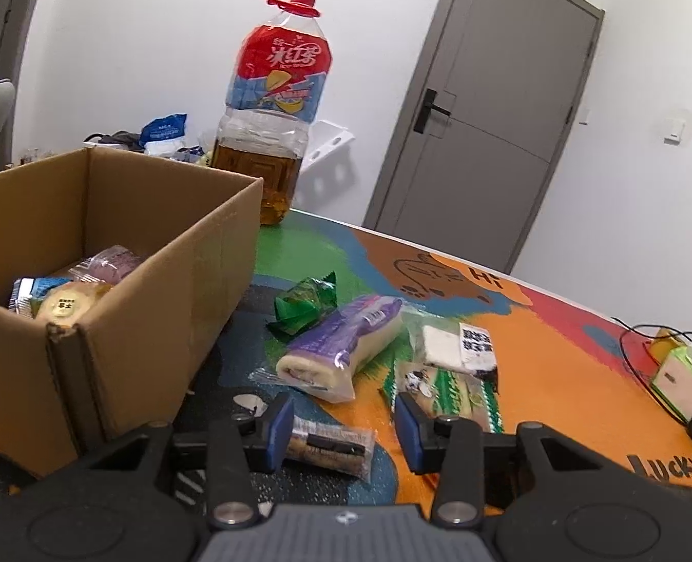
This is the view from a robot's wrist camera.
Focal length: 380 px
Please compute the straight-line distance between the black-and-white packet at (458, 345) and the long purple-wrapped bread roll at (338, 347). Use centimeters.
about 10.8 cm

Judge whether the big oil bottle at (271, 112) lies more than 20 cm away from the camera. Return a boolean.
true

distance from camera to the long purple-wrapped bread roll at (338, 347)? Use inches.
about 8.6 in

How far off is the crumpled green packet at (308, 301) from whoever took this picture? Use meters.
about 0.257 m

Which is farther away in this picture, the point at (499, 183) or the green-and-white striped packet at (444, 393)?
the point at (499, 183)

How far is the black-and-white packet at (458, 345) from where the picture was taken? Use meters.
about 0.278 m

